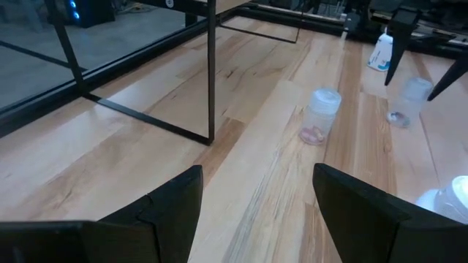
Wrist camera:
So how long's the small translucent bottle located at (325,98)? about 69 millimetres
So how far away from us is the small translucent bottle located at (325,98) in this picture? about 258 millimetres
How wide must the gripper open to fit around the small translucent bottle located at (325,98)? about 31 millimetres
